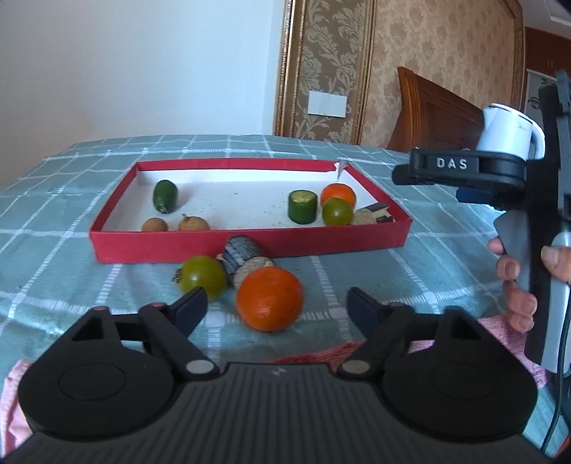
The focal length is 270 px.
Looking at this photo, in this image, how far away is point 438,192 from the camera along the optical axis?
45.7cm

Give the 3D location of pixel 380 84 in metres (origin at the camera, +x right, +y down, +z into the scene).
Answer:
(0.462, -0.637, 1.013)

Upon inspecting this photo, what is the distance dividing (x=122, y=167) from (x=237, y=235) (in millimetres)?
333

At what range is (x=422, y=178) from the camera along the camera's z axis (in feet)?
0.560

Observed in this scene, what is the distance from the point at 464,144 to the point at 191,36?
1.589 meters

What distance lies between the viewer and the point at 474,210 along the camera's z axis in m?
0.404

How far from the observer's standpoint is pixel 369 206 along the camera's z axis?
0.879ft

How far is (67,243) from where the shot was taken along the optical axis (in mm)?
210

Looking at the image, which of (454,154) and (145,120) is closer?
(454,154)

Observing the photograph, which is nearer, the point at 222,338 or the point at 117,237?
the point at 222,338

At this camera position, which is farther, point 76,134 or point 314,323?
point 76,134

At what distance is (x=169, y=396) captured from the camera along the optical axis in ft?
0.153

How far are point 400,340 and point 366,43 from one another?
3.695 ft

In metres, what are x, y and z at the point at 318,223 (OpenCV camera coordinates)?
(0.045, -0.003, 0.296)

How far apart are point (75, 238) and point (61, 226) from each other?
42mm

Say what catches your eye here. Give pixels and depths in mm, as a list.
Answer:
- red tray (315, 241): 230 mm
- checked table (357, 278): 220 mm

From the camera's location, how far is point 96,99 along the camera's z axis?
636mm

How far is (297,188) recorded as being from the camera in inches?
14.59
